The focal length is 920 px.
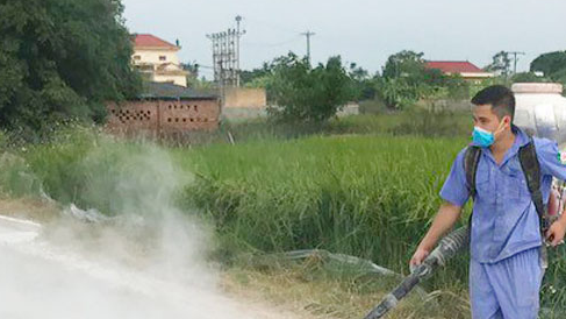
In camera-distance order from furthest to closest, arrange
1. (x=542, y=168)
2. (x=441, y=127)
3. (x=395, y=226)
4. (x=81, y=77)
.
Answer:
1. (x=81, y=77)
2. (x=441, y=127)
3. (x=395, y=226)
4. (x=542, y=168)

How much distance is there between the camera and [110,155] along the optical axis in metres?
11.3

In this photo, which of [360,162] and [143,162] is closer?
[360,162]

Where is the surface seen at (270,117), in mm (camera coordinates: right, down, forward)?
(-367, -1196, 26044)

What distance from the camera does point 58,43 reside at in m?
23.2

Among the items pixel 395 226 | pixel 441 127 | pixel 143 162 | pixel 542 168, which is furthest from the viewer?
pixel 441 127

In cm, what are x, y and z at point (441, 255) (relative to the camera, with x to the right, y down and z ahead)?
(73, 44, 426)

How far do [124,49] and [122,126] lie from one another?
2.26m

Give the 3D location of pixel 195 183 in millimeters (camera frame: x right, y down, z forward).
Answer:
(-864, 236, 9075)

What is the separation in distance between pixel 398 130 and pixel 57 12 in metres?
9.70

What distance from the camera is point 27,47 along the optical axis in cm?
2292

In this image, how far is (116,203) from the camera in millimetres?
10198

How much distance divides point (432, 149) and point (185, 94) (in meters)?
22.4

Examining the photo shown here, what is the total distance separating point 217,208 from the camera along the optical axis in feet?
28.6

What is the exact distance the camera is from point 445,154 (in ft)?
28.8

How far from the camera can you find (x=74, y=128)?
1871 centimetres

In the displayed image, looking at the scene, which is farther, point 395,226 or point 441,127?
point 441,127

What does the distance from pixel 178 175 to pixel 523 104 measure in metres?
5.26

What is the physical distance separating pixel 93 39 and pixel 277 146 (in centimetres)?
1343

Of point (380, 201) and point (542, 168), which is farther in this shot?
point (380, 201)

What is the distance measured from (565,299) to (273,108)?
20.9 meters

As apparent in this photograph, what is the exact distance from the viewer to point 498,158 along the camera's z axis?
411 centimetres

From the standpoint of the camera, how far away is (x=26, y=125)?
2281 cm
